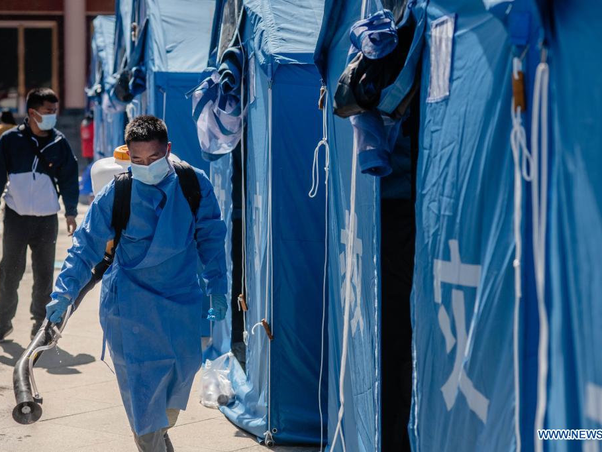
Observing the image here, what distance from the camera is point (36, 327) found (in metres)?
7.46

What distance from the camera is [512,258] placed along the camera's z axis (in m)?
2.20

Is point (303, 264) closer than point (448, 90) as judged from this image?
No

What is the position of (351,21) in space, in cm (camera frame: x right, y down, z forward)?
(21, -84, 383)

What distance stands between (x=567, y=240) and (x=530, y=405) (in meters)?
0.43

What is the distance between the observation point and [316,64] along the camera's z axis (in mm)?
4246

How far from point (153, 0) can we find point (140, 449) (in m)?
6.34

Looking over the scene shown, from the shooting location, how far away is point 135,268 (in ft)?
13.2

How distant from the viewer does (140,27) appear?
10.4 meters

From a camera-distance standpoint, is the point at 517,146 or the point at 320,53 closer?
the point at 517,146

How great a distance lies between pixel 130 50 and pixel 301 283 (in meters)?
6.66

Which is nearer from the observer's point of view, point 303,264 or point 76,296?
point 76,296

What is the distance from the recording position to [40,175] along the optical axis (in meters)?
7.38

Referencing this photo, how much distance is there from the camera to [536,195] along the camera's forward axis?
2.06 m

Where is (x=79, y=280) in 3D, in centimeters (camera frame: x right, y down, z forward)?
(-94, 23, 397)

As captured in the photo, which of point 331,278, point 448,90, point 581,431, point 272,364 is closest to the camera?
point 581,431

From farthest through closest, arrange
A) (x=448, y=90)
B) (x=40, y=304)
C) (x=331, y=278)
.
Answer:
(x=40, y=304)
(x=331, y=278)
(x=448, y=90)

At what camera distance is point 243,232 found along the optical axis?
6.21m

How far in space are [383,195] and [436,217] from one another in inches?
51.9

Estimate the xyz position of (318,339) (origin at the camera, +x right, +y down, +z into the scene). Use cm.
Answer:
(10, 65, 531)

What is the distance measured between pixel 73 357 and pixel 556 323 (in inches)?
228

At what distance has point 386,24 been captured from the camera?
299 centimetres

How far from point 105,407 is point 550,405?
14.2 ft
